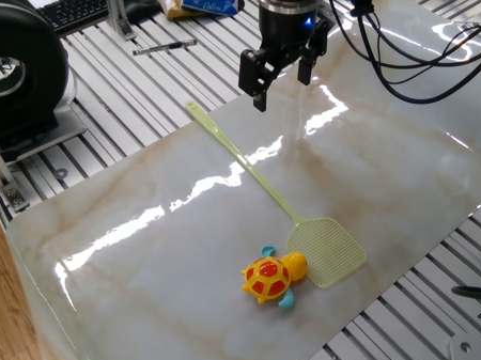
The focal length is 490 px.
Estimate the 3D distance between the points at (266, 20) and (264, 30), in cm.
1.6
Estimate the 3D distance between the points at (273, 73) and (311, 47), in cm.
10.0
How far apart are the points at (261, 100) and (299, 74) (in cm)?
9.3
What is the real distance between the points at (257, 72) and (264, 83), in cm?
3.0
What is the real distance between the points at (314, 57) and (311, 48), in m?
0.018
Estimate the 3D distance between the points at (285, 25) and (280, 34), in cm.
1.6
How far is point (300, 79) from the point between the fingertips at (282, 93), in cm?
4.2
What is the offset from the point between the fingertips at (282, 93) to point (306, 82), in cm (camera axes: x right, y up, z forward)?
3.6, 1.9, 1.2
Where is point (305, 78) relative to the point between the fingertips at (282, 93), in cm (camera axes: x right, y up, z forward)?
3.4, 2.5, 0.9
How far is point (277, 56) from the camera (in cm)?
66.2
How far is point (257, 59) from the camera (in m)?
0.635
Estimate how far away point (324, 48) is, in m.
0.724
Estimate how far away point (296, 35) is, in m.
0.626
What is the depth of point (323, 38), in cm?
70.8
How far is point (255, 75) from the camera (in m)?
0.654
